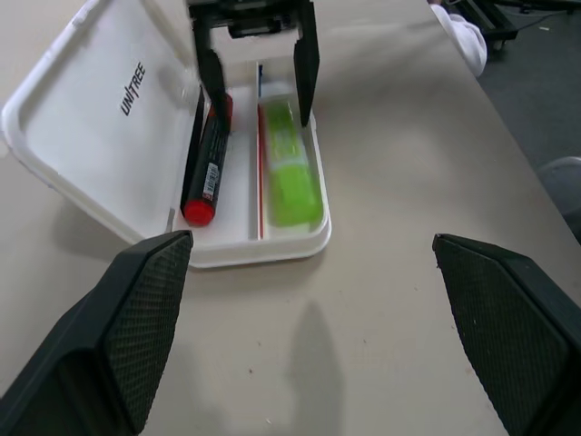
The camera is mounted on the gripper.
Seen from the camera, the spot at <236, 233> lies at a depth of 206 millimeters.
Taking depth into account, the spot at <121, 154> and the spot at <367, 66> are 217 millimeters apart.
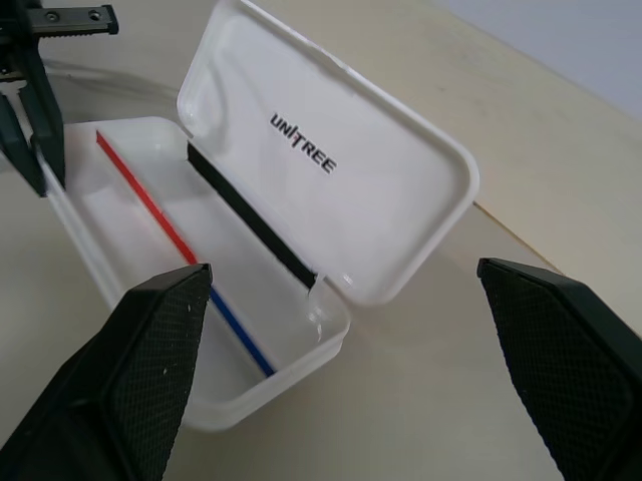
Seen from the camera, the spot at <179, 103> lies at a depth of 271 millimeters.
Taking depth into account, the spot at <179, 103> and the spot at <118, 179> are 67 millimeters apart.
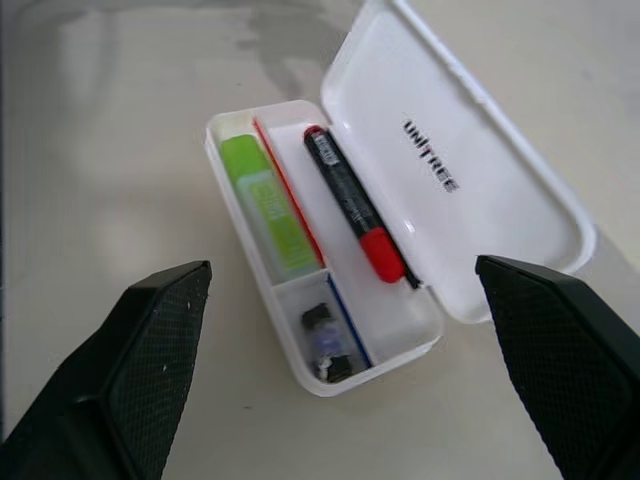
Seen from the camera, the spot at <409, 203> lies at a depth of 255 millimeters.
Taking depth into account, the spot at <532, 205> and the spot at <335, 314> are 119 millimeters apart.
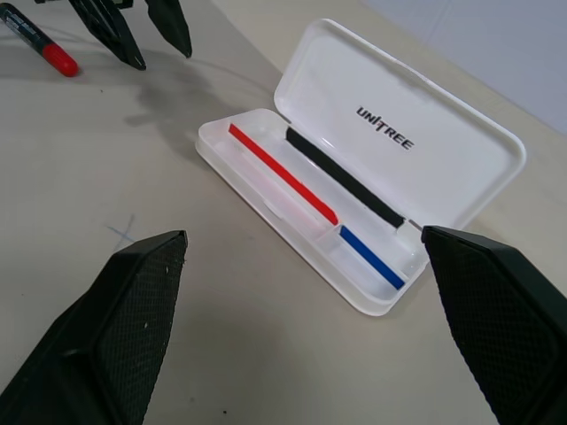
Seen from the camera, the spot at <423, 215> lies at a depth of 278 millimeters.
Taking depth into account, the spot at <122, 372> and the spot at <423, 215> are 260 millimeters apart.
